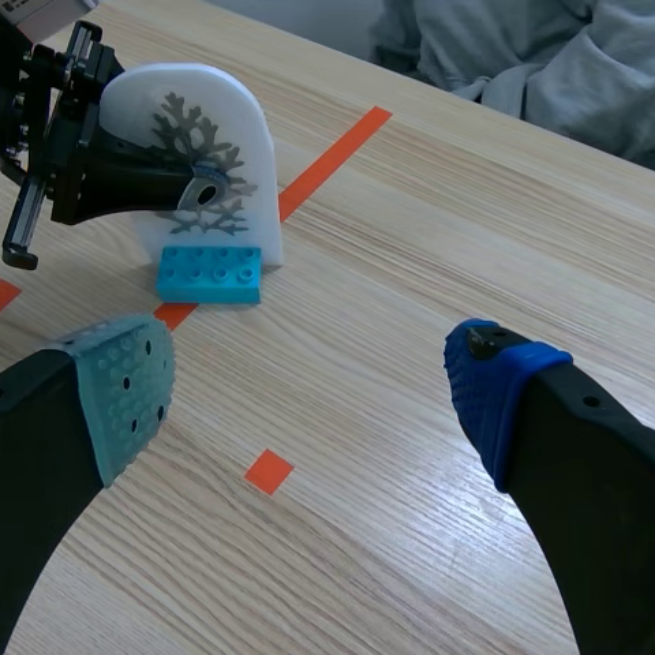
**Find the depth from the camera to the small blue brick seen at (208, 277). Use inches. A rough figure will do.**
13 inches, roughly.

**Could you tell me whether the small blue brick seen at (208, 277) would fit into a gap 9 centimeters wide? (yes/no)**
Yes

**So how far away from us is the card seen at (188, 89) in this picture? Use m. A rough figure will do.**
Depth: 0.26 meters.

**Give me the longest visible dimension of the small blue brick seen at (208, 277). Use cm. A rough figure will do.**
Looks like 7 centimeters.

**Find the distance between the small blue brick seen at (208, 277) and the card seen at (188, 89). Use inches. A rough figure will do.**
Estimated: 5 inches.

